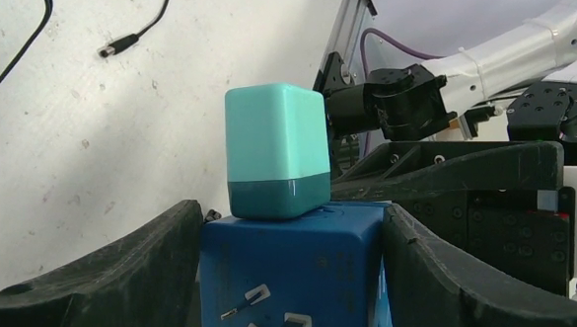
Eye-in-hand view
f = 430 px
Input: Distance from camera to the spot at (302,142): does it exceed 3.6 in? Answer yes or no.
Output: Yes
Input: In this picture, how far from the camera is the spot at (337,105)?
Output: ~21.2 in
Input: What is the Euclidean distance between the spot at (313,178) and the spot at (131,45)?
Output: ~9.3 in
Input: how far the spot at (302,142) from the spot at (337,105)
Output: ~15.7 in
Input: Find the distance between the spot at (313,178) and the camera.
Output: ~5.9 in
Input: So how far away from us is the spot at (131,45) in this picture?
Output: ~12.8 in
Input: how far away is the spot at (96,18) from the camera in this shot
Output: ~11.9 in
